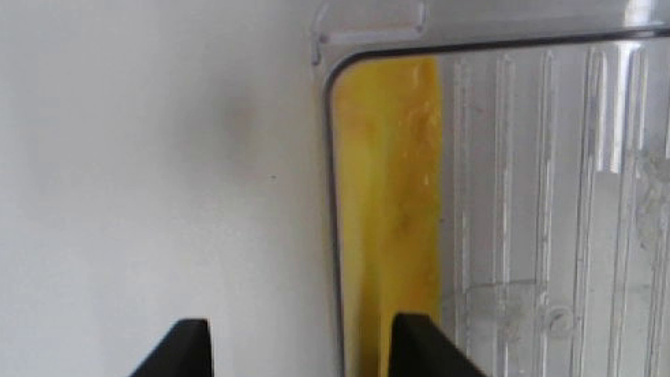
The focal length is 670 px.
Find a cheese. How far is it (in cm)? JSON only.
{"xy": [389, 231], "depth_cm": 17.3}
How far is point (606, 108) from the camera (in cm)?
17.8
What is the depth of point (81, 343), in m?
0.20
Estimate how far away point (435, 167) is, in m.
0.18
